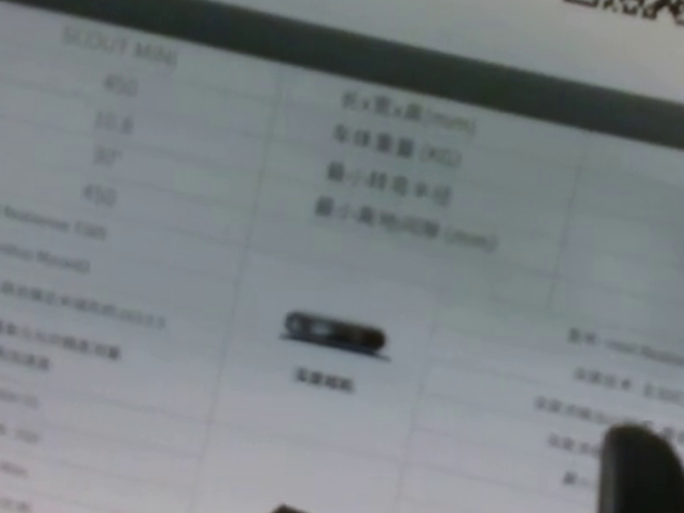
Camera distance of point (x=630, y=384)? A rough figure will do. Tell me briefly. Around 0.15 metres.
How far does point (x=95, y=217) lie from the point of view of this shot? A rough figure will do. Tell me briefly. I'd say 0.16 metres.
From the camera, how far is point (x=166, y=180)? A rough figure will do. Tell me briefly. I'd say 0.15 metres.
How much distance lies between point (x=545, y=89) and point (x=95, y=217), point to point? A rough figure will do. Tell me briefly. Approximately 0.07 metres.
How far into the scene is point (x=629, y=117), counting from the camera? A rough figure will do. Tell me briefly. About 0.14 metres.
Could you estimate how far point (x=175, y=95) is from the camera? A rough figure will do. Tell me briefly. That's 0.15 metres.
